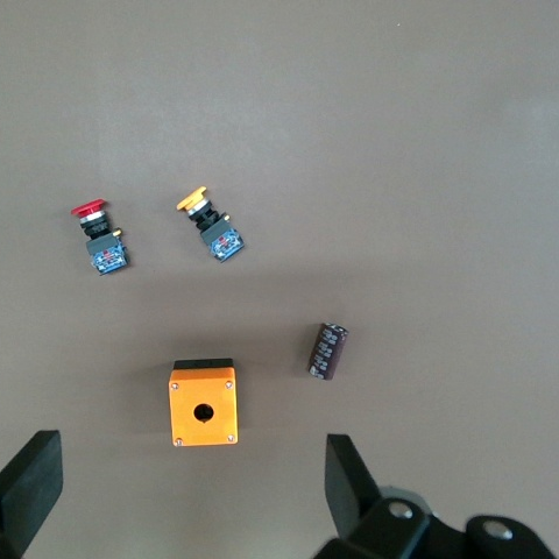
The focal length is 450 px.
Prompt: What's the along-axis gap between the gripper tips and the orange box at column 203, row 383? Use cm. Round it.
Response: 32 cm.

